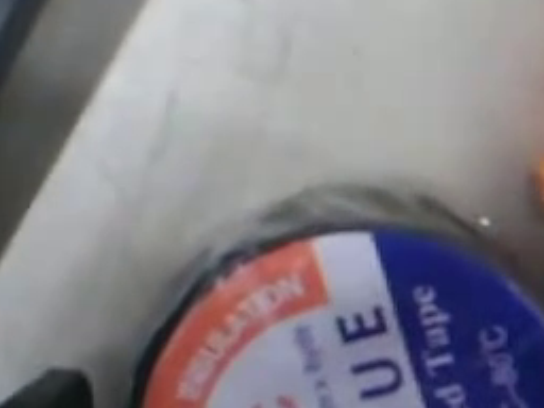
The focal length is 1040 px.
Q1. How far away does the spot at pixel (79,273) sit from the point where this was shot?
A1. Around 13.2 centimetres.

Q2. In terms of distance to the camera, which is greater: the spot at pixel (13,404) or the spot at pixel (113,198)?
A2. The spot at pixel (113,198).

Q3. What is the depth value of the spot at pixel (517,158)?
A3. Around 12.9 centimetres.

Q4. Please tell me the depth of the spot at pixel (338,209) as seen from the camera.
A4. Around 11.9 centimetres.

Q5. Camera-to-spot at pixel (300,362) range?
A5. Around 11.5 centimetres.

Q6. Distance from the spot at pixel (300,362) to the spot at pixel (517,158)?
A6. Around 3.8 centimetres.

